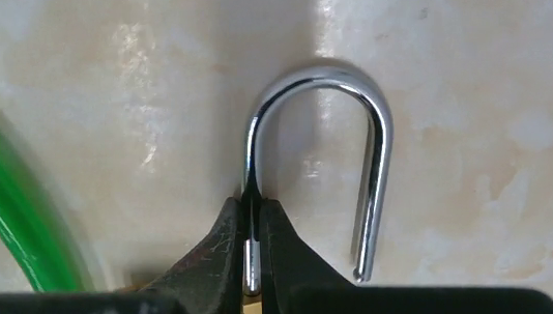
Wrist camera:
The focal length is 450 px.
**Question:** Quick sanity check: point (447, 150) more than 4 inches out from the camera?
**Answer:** Yes

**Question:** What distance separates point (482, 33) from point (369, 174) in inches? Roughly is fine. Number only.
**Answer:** 2

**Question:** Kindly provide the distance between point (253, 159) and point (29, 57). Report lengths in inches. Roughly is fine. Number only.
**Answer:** 3

